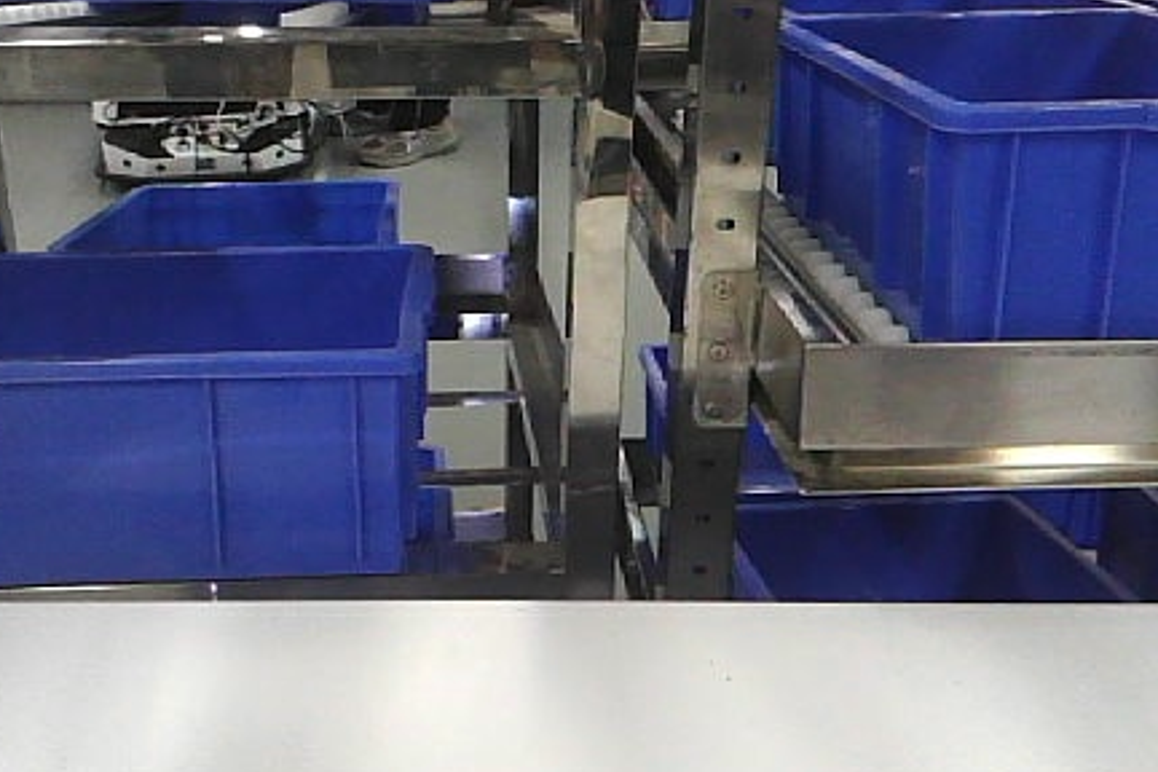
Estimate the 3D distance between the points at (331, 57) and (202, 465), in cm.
30.7
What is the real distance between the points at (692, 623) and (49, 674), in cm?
40.1
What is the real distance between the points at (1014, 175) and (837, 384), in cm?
16.5
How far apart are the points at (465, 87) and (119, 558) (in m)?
0.428
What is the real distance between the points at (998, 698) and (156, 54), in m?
0.642
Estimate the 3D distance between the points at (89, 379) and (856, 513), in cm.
87.0
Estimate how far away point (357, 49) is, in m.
0.823
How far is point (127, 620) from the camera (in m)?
0.848
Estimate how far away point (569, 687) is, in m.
0.791
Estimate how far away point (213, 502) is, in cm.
93.9
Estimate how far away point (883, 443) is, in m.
0.832
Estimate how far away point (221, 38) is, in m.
0.817
